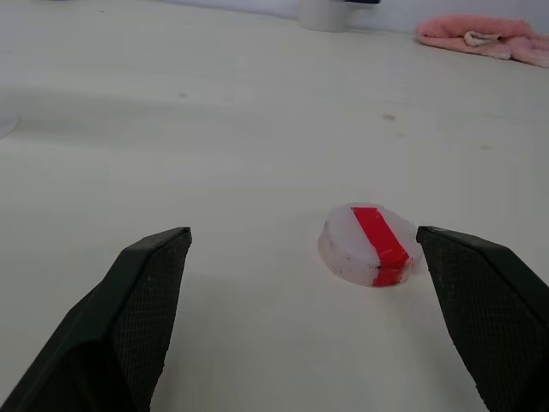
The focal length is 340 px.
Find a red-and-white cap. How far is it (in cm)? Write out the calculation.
Position in the image: (369, 246)
Edge pixels: (325, 223), (413, 267)
Span in pixels = √((413 - 325)² + (267 - 223)²) = 98 px
True span ≈ 4.0 cm
Distance from the camera = focal length × true span / span in pixels = 340 × 4.0 / 98 = 13.9 cm
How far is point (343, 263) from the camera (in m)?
0.14
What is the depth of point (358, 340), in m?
0.11
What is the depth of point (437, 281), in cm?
9.2
